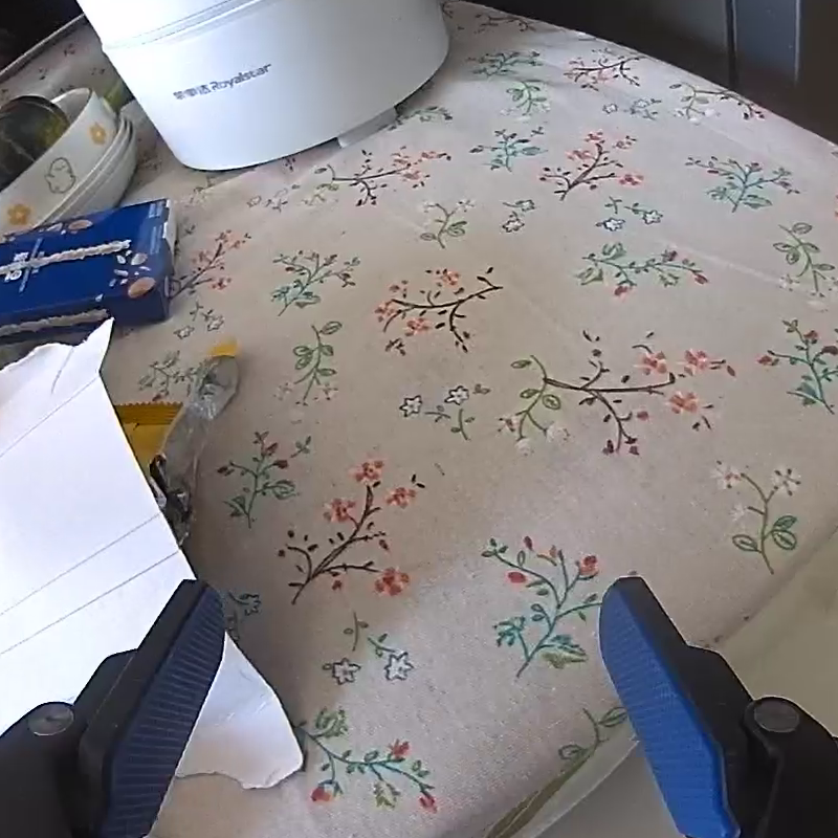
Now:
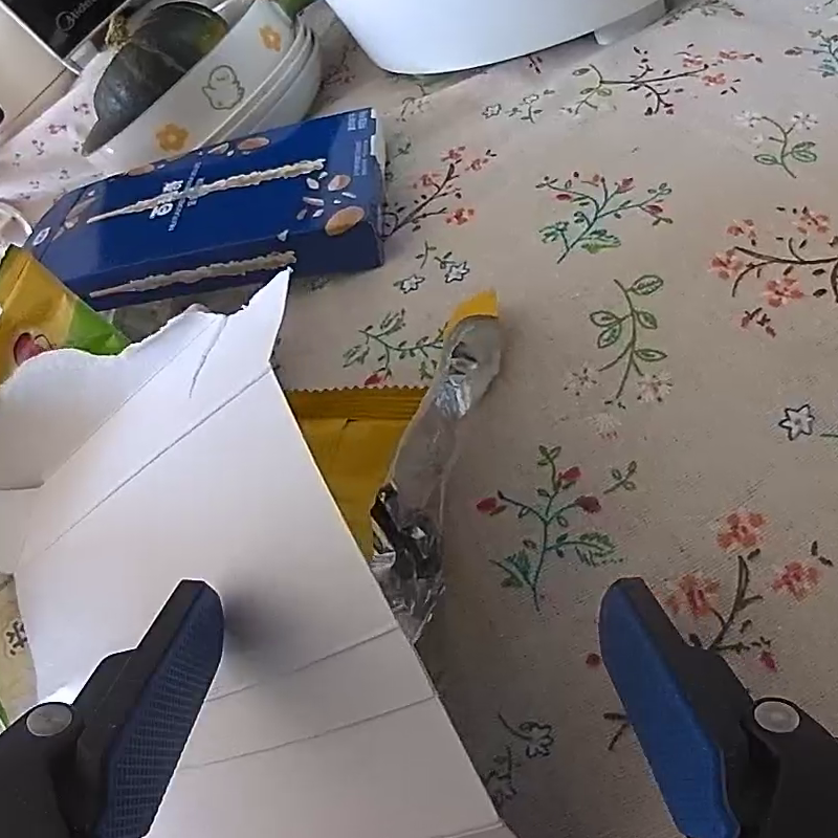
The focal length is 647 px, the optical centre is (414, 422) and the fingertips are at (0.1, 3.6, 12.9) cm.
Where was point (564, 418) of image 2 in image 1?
[270, 414]
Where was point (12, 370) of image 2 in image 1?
out of view
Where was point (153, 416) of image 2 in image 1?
[23, 410]
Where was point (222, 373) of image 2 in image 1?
[70, 381]
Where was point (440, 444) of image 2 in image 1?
[194, 436]
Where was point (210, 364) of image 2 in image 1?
[63, 375]
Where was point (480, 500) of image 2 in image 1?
[218, 467]
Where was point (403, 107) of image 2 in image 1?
[192, 196]
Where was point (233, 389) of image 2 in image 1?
[75, 390]
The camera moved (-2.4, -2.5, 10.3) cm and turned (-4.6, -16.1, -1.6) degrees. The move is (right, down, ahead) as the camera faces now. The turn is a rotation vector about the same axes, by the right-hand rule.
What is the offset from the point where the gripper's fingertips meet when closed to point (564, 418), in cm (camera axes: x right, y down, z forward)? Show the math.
Match in image 1: (270, 414)
Lens distortion: small
Corrected for the turn = (270, 414) rotated by (4.6, 16.1, 1.6) degrees = (455, 361)
Shift in x = 455 - 564 = -109 px
Pixels from centre = 455 - 414 = 41 px
Depth = (focal length * move right - pixels from centre * move ahead) / shift = (647 * (-2.4) - 41 * 10.3) / (-109) = (-1552.8 - 422.3) / (-109) = -1975.1 / (-109) = 18.1 cm
Right of the camera = (x - centre x) * depth / focal length = (564 - 414) * 18.1 / 647 = 4.2 cm
Down from the camera = (y - centre y) * depth / focal length = (418 - 422) * 18.1 / 647 = -0.1 cm
From the fingertips = (right, down, depth) - fingertips = (4.2, -0.1, 18.1) - (0.1, 3.6, 12.9) = (4.1, -3.7, 5.2) cm
If I closed now, would that point be between the fingertips? no
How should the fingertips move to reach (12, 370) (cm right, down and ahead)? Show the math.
Match in image 1: out of view, so can't triangulate
Depth: about 20.4 cm
Right of the camera: about -14.8 cm
Down from the camera: about -1.9 cm
From the fingertips = (right, down, depth) - fingertips = (-14.8, -1.9, 20.4) - (0.1, 3.6, 12.9) = (-14.9, -5.5, 7.5) cm
If I closed now, would that point be between the fingertips? no
